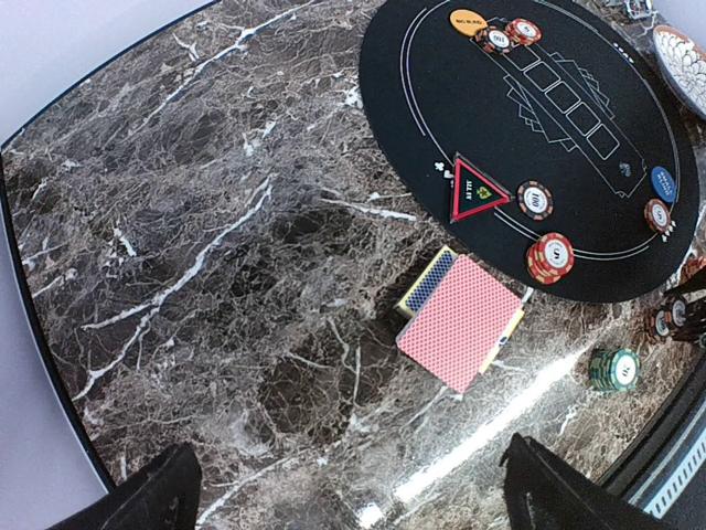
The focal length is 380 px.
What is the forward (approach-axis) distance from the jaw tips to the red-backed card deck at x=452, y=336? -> 16.5 centimeters
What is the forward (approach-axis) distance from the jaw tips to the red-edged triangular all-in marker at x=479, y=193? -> 26.5 centimeters
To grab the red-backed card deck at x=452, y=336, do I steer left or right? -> right
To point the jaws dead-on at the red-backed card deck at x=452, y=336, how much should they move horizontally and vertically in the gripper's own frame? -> 7.8 centimeters right, 7.1 centimeters down
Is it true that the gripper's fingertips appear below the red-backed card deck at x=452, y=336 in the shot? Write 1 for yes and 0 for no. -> 1
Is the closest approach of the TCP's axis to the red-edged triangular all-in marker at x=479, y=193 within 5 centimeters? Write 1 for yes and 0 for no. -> 0
